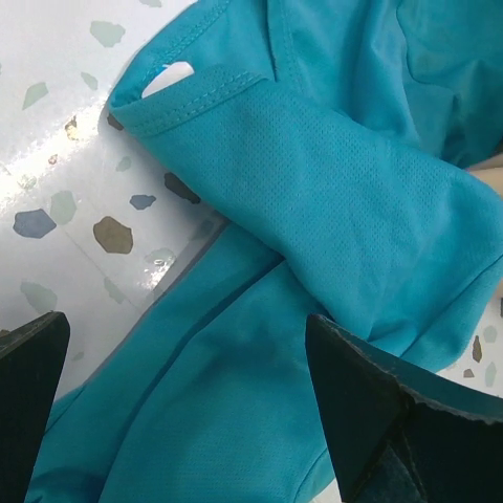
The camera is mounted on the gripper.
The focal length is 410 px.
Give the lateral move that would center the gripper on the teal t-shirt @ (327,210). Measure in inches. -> 2.2 in to the right.
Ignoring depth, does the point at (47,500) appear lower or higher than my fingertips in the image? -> Lower.
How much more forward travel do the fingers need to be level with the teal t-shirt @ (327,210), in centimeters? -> ~4.1 cm.
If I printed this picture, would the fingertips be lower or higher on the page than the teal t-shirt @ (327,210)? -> Lower.
